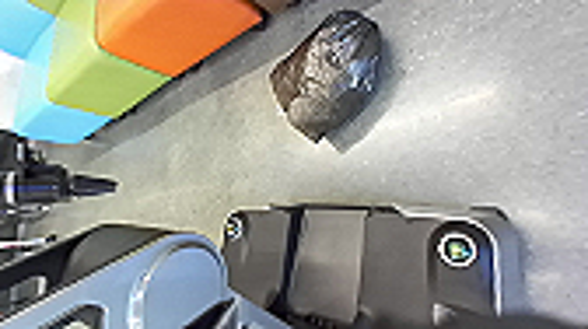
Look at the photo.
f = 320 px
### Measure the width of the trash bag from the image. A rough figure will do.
approximately 33 cm

